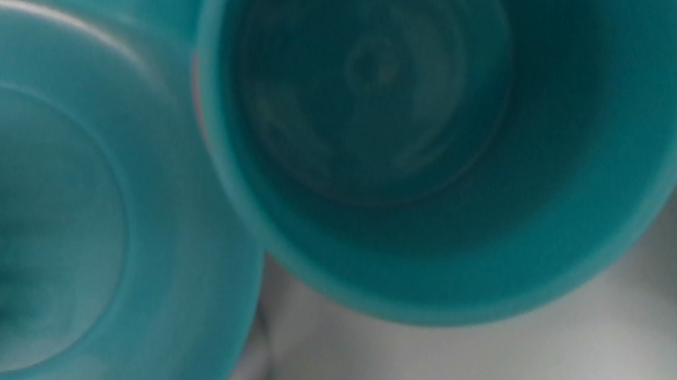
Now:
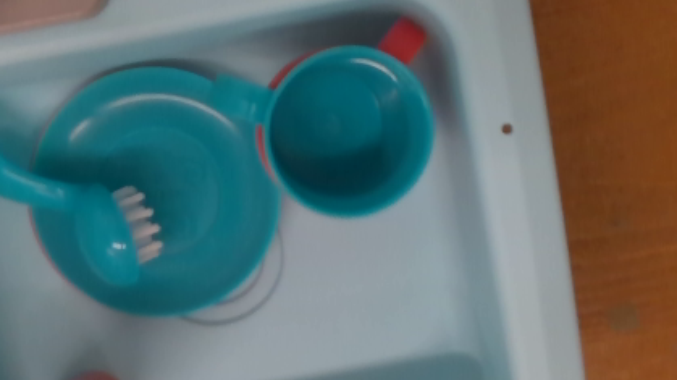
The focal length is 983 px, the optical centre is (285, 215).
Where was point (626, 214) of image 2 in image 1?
out of view
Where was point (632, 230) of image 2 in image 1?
out of view
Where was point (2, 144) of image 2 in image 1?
out of view
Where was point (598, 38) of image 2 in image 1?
out of view
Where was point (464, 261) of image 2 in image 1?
out of view
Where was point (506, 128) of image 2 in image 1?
out of view
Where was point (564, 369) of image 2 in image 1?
out of view
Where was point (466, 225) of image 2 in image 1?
out of view
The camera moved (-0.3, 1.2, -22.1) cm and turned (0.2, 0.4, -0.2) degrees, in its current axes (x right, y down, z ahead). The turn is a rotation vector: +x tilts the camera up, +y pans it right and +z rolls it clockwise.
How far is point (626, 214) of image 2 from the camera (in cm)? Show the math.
In image 1: out of view, so can't triangulate
Depth by eye: about 43.7 cm
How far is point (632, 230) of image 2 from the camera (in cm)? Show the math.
In image 1: out of view, so can't triangulate
Depth by eye: about 43.8 cm
